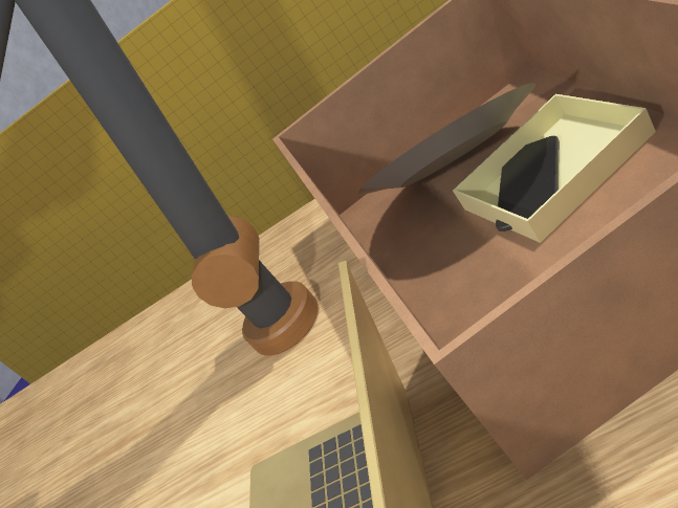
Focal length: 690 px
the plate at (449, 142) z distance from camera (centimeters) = 83.6
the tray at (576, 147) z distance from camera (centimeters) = 88.6
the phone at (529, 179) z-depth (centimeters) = 88.0
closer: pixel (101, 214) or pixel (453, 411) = pixel (453, 411)
